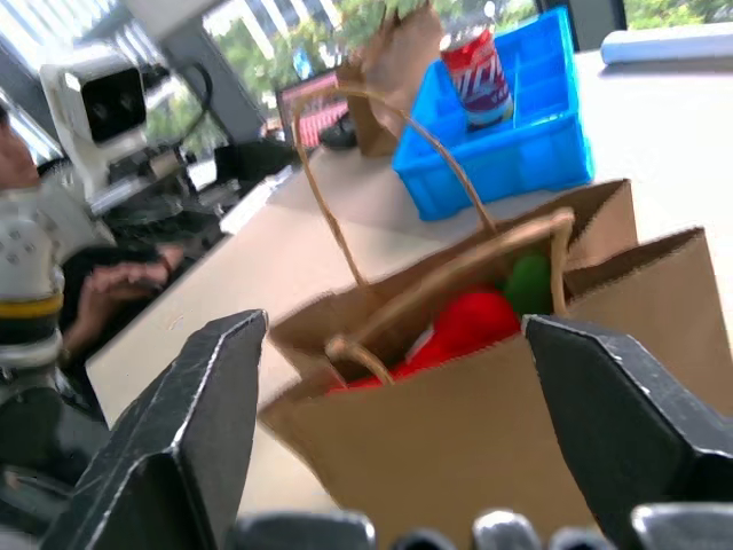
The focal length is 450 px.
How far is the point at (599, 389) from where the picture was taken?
about 2.9 inches
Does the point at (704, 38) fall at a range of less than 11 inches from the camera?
no
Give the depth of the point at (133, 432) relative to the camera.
about 2.4 inches
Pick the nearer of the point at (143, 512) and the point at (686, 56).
the point at (143, 512)
